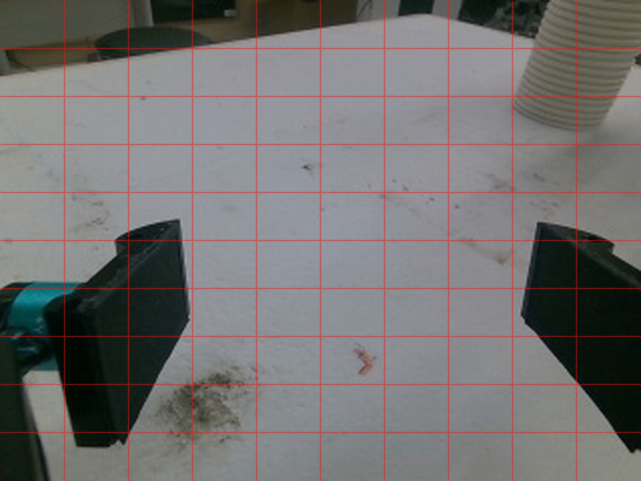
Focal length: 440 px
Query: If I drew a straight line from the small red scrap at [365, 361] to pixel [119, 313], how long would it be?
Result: around 9.9 centimetres
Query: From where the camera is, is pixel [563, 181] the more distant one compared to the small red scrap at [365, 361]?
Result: yes
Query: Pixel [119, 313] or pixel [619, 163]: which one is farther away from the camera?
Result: pixel [619, 163]
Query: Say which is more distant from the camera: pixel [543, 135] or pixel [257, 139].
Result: pixel [543, 135]
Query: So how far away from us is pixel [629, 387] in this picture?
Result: around 6.8 centimetres
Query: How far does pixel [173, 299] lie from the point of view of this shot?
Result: around 9.7 centimetres
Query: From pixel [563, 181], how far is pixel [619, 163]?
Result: around 6.7 centimetres
